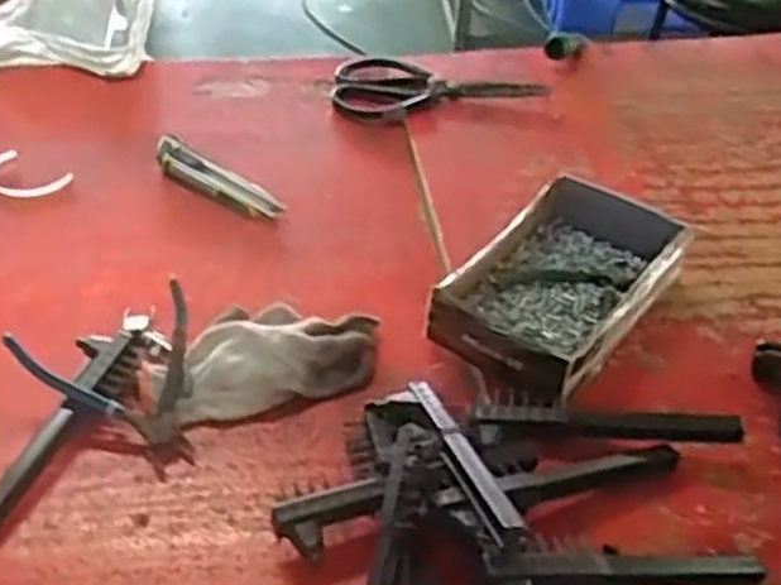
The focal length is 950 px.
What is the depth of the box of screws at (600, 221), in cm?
74.5
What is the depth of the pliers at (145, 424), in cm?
69.4
